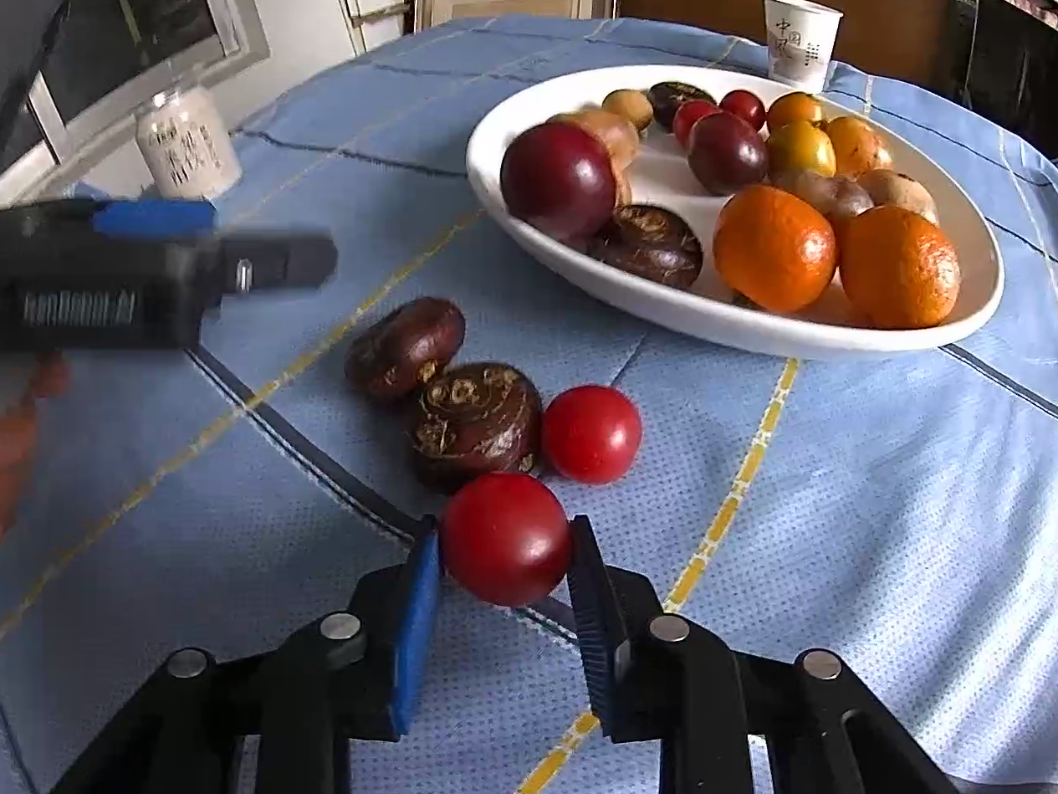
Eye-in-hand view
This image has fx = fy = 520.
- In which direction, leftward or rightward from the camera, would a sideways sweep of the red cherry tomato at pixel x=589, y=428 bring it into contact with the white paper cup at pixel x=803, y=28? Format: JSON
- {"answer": "rightward"}
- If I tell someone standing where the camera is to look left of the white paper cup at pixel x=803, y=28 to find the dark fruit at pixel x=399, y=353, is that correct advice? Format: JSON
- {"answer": "yes"}
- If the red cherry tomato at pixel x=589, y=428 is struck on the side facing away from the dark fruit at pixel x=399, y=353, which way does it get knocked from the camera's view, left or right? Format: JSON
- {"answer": "left"}
